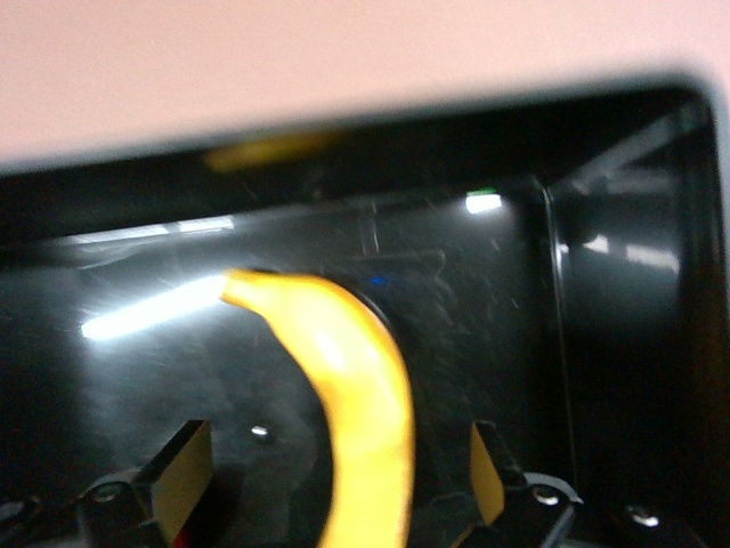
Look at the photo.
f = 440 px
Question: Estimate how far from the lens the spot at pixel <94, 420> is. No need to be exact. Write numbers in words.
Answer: Twenty-two centimetres.

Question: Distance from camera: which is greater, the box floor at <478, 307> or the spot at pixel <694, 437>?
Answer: The box floor at <478, 307>.

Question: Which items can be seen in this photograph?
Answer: Banana, black container, gripper fingers, pinkish surface.

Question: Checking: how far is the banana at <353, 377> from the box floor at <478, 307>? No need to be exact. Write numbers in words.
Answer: Seven centimetres.

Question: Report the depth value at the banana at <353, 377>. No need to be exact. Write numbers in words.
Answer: Eighteen centimetres.

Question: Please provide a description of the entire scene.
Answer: A yellow banana lies in a glossy black container whose surfaces reflect bright lights. Two dark gripper fingers with yellowish inner pads are visible near the bottom of the image. A plain pinkish surface appears beyond the rim of the container.

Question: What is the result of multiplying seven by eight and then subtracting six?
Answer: The result is fifty.

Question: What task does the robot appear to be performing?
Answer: The gripper appears to be positioned to pick up the banana from the black container.

